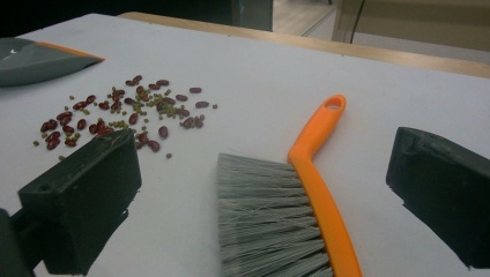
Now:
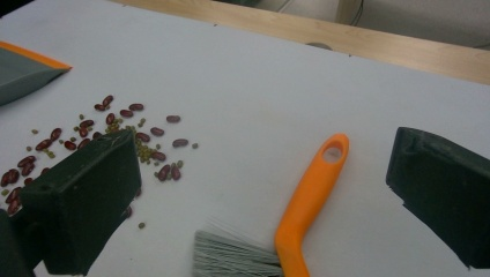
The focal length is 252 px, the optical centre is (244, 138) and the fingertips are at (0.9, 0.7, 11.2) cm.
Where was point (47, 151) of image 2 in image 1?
[83, 110]
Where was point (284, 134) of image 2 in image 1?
[291, 99]
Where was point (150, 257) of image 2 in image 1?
[177, 176]
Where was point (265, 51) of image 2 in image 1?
[271, 51]
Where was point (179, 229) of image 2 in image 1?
[203, 158]
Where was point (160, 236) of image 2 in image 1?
[185, 162]
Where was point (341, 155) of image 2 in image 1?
[340, 106]
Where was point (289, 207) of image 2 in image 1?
[299, 137]
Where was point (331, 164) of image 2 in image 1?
[332, 111]
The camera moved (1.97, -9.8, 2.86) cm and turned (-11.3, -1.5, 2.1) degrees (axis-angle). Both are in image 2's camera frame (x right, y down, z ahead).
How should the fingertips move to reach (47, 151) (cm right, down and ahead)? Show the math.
In image 1: (83, 110)
Lens distortion: small
Without the rotation = (83, 110) rotated by (11.3, 1.5, -2.1) degrees = (84, 65)
Parallax in y = 65 − 151 = -86 px
Pixels from centre = 65 − 138 = -73 px
Depth = (focal length × move down − pixels from centre × move ahead) / parallax = (252 × (-9.8) − (-73) × 2.86) / (-86) = (-2469.6 − (-208.78)) / (-86) = -2260.82 / (-86) = 26.3 cm
Right of the camera = (x − centre x) × depth / focal length = (47 − 244) × 26.3 / 252 = -20.6 cm
Down from the camera = (y − centre y) × depth / focal length = (151 − 138) × 26.3 / 252 = 1.4 cm
From the fingertips = (right, down, depth) − fingertips = (-20.6, 1.4, 26.3) − (0.9, 0.7, 11.2) = (-21.5, 0.7, 15.1) cm
Between the fingers? no
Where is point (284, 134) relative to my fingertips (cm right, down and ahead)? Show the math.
In image 1: (291, 99)
Lens distortion: small
Without the rotation = (291, 99) rotated by (11.3, 1.5, -2.1) degrees = (298, 43)
Parallax in y = 43 − 134 = -91 px
Pixels from centre = 43 − 138 = -95 px
Depth = (focal length × move down − pixels from centre × move ahead) / parallax = (252 × (-9.8) − (-95) × 2.86) / (-91) = (-2469.6 − (-271.7)) / (-91) = -2197.9 / (-91) = 24.2 cm
Right of the camera = (x − centre x) × depth / focal length = (284 − 244) × 24.2 / 252 = 3.8 cm
Down from the camera = (y − centre y) × depth / focal length = (134 − 138) × 24.2 / 252 = -0.4 cm
From the fingertips = (right, down, depth) − fingertips = (3.8, -0.4, 24.2) − (0.9, 0.7, 11.2) = (2.9, -1.1, 13.0) cm
Between the fingers? no
